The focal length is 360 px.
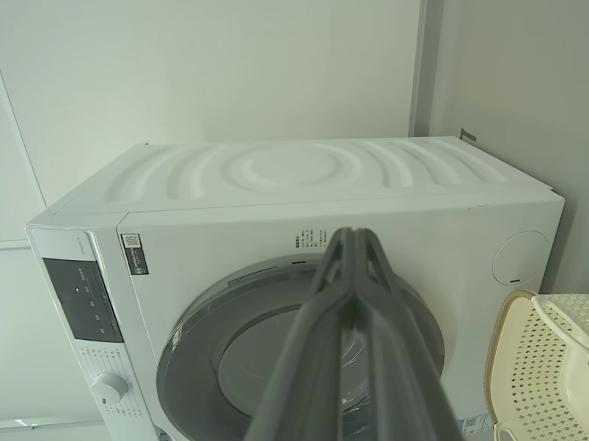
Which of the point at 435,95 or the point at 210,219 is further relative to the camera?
the point at 435,95

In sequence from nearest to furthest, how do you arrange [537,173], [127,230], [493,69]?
[127,230] < [537,173] < [493,69]

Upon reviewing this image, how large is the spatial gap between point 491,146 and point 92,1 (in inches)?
40.07

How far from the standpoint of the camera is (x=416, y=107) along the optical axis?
3.620 feet

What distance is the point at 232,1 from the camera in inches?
37.48

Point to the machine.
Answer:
[312,178]

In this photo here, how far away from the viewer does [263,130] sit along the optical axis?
108.3 cm

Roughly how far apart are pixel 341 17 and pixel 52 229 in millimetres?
864

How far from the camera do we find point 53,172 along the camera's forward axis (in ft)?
3.62

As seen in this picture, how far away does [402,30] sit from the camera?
3.334 ft

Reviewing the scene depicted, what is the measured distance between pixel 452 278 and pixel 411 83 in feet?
2.38

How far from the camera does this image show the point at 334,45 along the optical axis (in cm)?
101.3

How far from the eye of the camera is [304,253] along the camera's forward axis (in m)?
0.53

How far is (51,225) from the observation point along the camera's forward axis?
19.69 inches

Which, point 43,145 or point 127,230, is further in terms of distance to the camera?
point 43,145

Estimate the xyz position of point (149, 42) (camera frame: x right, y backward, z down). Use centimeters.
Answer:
(-37.1, -99.1, -46.0)

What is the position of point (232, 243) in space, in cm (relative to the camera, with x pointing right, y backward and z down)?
(-8.5, -51.5, 3.1)

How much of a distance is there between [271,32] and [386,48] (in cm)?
32.6
